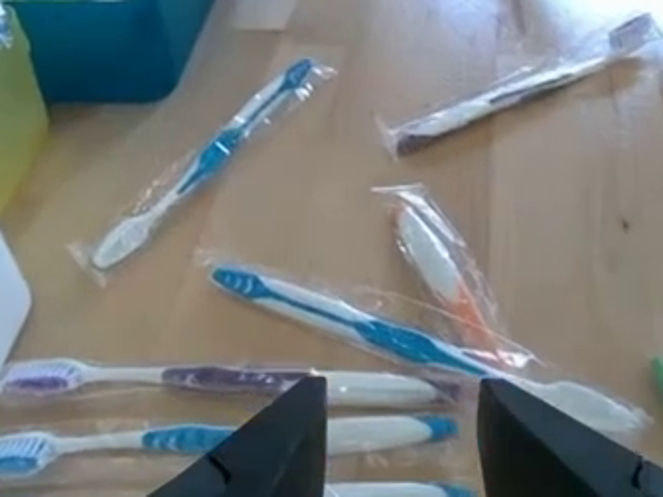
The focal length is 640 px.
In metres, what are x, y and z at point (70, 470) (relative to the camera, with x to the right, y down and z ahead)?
(-0.099, 0.084, 0.237)

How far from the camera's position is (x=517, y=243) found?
0.994 ft

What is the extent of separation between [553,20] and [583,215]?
0.18m

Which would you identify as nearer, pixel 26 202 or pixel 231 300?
pixel 231 300

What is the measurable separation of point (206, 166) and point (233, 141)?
0.02 metres

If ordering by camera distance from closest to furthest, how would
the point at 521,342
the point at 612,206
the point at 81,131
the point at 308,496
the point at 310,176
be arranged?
the point at 308,496 < the point at 521,342 < the point at 612,206 < the point at 310,176 < the point at 81,131

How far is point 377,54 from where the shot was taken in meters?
0.42

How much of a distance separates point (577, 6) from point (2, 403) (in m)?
0.42

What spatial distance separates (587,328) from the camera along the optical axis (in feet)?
0.88

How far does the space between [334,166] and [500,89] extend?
0.11 m

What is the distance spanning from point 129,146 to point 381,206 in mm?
153

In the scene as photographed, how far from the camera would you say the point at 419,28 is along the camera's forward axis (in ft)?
1.43

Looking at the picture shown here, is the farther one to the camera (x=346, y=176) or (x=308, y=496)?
(x=346, y=176)

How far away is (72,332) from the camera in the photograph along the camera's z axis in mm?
285

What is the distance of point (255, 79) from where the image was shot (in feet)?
1.33

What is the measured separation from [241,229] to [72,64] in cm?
15.6

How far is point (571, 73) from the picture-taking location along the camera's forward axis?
0.38 meters

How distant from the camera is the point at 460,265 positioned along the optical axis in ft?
0.96

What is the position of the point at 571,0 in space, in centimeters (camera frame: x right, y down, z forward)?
(16.5, -16.9, 44.6)

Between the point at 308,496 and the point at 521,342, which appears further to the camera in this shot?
the point at 521,342

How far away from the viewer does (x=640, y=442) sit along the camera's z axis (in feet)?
0.76

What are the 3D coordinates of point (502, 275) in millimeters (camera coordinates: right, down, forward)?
(78, 12, 291)

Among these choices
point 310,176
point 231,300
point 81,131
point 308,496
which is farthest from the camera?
point 81,131
